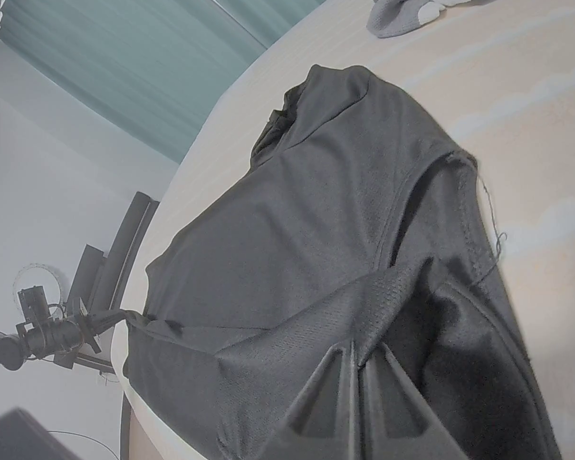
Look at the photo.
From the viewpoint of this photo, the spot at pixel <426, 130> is 12.2 centimeters away.
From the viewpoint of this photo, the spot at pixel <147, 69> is 158.8 centimeters away.
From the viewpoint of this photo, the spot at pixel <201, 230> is 37.0 centimeters away.
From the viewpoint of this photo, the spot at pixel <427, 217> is 10.8 centimeters away.
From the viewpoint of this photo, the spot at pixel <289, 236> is 19.3 centimeters away.
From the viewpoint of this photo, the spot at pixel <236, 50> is 139.1 centimeters away.
